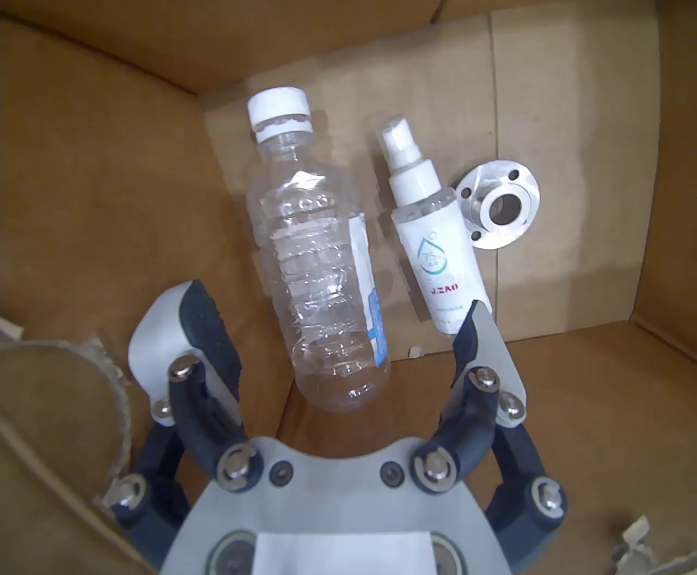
Not the pixel distance, the real one: how far is the spot at pixel (127, 137) from the spot at pixel (102, 152), in cm? -> Around 1.8 centimetres, point to point.
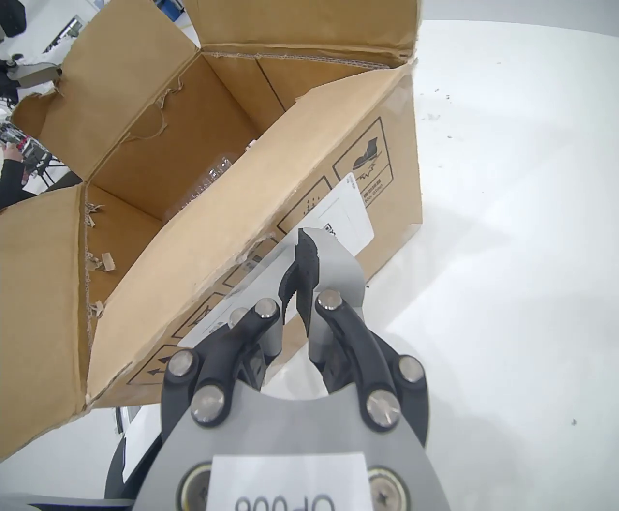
Not the pixel distance, the real one: how far is the spot at pixel (350, 327) from the spot at pixel (534, 119), in cm? -> Around 30.0 centimetres, point to point.
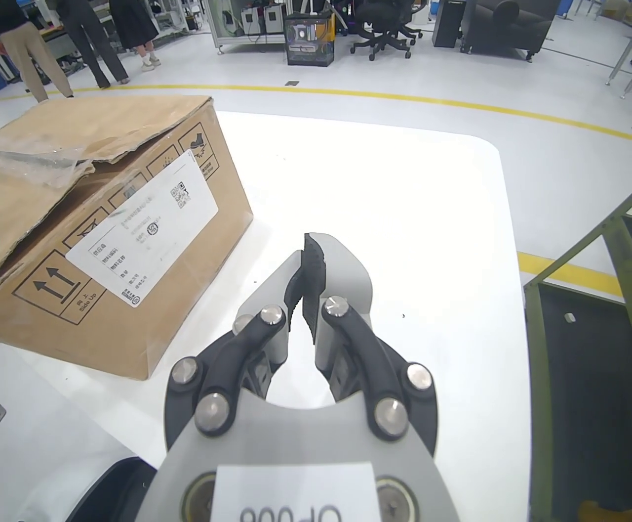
Not the pixel distance, the real one: how far is the spot at pixel (545, 187) from the spot at pixel (420, 304), in cm? -> Around 159.1 centimetres, point to point.
